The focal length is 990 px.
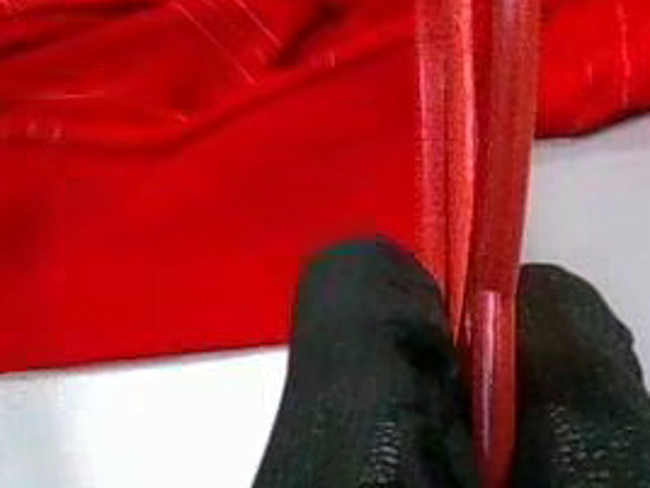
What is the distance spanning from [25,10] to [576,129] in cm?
17.3

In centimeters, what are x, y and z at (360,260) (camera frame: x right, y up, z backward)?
(0.3, -0.1, -8.0)

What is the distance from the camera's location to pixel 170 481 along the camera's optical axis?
0.738 ft

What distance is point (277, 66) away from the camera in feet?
1.037

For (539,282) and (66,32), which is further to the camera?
(66,32)

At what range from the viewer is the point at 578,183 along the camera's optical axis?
0.925ft

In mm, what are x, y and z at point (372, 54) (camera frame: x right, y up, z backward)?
(13, 52, -268)

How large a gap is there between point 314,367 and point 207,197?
0.210m

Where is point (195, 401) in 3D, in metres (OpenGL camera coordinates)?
(-0.031, -0.038, -0.241)

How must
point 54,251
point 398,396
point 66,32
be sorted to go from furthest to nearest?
1. point 66,32
2. point 54,251
3. point 398,396

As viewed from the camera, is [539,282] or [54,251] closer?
[539,282]

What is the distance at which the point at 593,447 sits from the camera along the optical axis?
0.063 metres

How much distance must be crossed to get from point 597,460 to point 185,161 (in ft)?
0.763

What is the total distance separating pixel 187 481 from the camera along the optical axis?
22.5 centimetres

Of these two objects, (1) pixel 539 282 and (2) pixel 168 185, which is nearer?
(1) pixel 539 282

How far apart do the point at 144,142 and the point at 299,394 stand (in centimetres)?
23.2

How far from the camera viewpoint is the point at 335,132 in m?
0.269

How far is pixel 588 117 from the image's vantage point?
11.44 inches

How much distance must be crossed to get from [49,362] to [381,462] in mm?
204

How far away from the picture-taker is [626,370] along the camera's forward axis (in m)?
0.072

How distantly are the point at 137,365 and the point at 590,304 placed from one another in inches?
7.32

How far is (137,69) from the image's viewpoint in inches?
12.17

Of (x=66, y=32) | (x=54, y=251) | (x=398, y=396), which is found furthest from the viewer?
(x=66, y=32)
